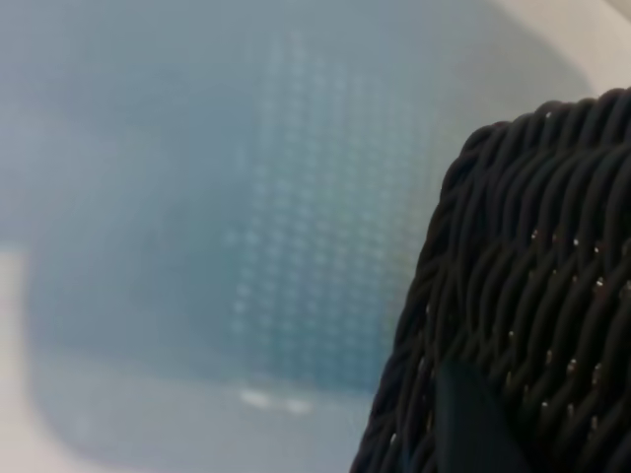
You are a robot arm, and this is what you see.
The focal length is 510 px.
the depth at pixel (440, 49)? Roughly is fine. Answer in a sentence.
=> The distance between the camera and pixel (440, 49) comes out to 25 centimetres.
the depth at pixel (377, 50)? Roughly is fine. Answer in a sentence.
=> The distance between the camera and pixel (377, 50) comes out to 23 centimetres.
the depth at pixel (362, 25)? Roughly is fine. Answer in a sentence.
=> The distance between the camera and pixel (362, 25) comes out to 22 centimetres.
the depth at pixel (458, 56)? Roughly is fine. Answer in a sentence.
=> The distance between the camera and pixel (458, 56) comes out to 26 centimetres.
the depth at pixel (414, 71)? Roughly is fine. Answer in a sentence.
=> The distance between the camera and pixel (414, 71) comes out to 24 centimetres.
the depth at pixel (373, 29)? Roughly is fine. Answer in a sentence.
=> The distance between the camera and pixel (373, 29) comes out to 23 centimetres.
